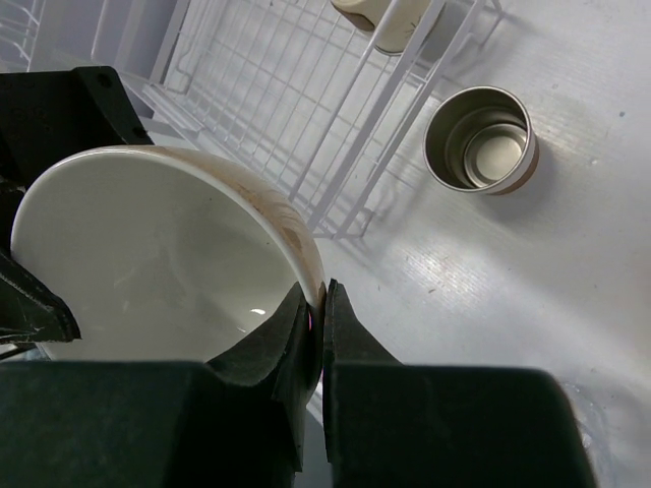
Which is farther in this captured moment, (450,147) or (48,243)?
(450,147)

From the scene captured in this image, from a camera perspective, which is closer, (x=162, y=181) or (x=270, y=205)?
(x=270, y=205)

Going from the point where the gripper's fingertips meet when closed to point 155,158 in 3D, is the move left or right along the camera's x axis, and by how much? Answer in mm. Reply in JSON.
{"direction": "left", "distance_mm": 46}

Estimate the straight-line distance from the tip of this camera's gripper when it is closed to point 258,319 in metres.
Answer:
0.046

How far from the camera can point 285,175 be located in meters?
0.507

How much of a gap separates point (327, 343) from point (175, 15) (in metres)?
0.625

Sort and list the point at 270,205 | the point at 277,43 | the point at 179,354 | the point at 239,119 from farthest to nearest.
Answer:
the point at 239,119 > the point at 277,43 > the point at 179,354 > the point at 270,205

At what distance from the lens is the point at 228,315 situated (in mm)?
186

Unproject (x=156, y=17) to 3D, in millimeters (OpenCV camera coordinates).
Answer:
(-258, -326, 575)

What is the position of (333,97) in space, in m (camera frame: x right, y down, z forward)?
(0.000, -0.169, 0.464)

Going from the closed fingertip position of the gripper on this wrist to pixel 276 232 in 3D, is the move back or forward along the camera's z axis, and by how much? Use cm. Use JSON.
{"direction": "back", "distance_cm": 3.3}

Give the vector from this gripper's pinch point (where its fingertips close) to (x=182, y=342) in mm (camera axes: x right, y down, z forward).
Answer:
(-63, 27, 30)

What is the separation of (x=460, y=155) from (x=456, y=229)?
0.070 meters

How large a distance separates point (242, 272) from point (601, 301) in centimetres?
29.2

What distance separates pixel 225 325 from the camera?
18.5 centimetres

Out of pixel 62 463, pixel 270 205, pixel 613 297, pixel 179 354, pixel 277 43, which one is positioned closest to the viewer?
pixel 62 463

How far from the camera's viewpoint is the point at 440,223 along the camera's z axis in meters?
0.392

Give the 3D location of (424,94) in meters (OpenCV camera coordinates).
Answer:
(0.079, -0.128, 0.345)

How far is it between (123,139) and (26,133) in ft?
0.135

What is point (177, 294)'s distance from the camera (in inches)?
7.13

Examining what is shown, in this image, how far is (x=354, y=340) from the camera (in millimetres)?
90

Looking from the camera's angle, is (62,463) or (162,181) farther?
(162,181)

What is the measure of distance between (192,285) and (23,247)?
0.214 ft

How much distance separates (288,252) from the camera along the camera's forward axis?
4.62 inches

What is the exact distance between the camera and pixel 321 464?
1.530ft

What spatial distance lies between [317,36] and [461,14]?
174 mm

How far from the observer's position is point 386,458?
1.15 inches
